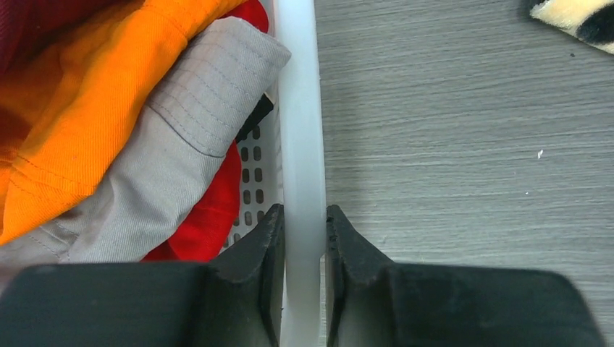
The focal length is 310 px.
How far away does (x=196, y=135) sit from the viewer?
12.9 cm

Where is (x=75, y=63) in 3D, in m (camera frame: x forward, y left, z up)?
(0.144, 0.108, 0.053)

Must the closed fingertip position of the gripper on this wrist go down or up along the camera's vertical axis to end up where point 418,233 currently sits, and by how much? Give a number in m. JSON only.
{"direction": "down", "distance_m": 0.023}

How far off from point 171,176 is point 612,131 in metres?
0.274

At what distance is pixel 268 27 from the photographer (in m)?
0.188

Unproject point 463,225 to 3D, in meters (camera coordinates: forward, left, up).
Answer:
(0.218, -0.110, -0.035)

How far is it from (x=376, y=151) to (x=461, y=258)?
9.6cm

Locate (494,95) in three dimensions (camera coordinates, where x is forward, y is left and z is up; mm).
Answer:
(217, -131, 56)

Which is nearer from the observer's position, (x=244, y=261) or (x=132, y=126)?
(x=244, y=261)

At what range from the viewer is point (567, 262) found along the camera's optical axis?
20.9 cm

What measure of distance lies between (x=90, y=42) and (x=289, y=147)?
0.362ft

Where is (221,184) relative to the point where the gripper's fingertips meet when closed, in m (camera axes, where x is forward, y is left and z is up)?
(0.010, 0.041, 0.013)

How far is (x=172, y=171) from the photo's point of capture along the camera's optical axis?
0.136 m

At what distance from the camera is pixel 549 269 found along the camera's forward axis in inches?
1.35

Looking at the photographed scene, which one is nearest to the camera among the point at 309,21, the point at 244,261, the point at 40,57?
the point at 244,261

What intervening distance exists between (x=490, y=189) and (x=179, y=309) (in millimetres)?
228

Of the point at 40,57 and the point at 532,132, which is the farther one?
the point at 532,132

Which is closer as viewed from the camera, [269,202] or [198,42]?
[198,42]

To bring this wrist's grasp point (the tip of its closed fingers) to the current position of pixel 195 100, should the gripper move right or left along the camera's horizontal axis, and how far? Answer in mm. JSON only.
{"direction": "left", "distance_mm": 44}

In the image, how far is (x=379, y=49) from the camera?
0.229 meters

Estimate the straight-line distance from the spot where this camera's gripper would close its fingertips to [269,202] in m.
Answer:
0.082

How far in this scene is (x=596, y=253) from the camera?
0.677 ft

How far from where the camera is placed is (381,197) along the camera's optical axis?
0.226 meters

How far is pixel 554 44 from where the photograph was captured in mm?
213

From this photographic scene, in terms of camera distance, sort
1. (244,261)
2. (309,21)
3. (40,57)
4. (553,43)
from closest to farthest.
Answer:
(244,261) → (309,21) → (40,57) → (553,43)

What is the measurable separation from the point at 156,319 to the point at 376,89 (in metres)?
0.220

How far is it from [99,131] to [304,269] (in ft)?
0.337
